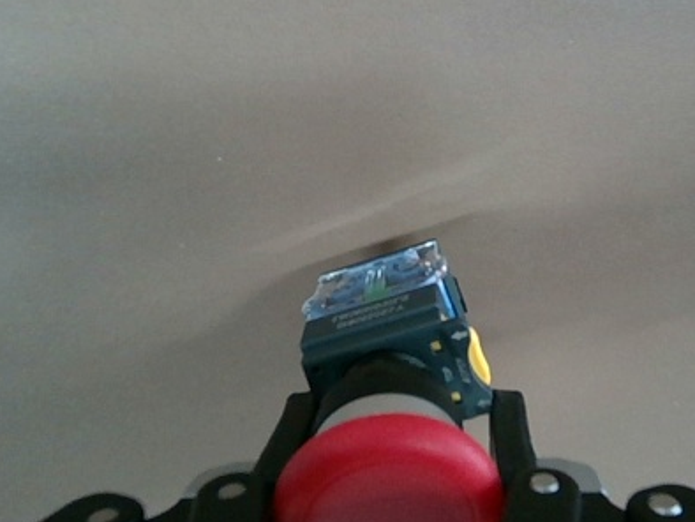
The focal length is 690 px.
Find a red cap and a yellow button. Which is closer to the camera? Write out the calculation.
Red cap: at (392, 499), depth ≈ 11.1 cm
Yellow button: at (477, 358), depth ≈ 15.5 cm
Depths: 11.1 < 15.5
Closer to the camera: red cap
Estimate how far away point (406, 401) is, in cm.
12.4
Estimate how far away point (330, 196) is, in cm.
19.1
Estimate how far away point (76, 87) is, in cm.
17.5
